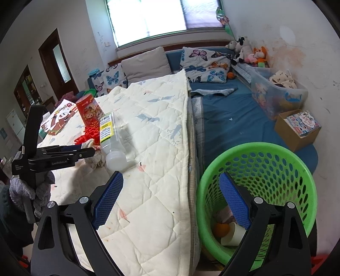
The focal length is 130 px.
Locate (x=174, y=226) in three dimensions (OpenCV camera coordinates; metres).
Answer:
(0.005, 0.121, 0.147)

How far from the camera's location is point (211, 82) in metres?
1.236

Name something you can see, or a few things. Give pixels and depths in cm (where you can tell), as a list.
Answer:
- paper cup (234, 235): 24.0 cm
- green trash basket (276, 170): 24.7 cm
- storage bin (278, 93): 52.5 cm
- blue bed (229, 118): 75.4 cm
- cardboard box (294, 141)

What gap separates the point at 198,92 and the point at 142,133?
90.9cm

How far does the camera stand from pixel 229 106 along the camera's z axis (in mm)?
846

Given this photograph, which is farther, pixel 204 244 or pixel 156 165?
pixel 156 165

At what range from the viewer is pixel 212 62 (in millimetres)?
1254

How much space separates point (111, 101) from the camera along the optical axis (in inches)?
20.82

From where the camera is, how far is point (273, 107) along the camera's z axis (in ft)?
1.996

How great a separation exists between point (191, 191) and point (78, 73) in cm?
258.6

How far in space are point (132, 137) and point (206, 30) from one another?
7.546ft

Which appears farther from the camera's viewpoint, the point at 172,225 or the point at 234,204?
the point at 172,225

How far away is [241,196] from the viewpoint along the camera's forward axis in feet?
0.237

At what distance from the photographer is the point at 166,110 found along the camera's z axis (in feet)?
1.196

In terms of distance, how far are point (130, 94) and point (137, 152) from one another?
35.4cm

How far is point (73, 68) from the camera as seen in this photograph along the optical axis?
1.632 meters

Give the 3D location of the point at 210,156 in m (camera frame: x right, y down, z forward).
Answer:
(0.188, 0.092, 0.598)

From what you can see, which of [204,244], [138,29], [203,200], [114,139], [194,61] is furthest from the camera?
[138,29]
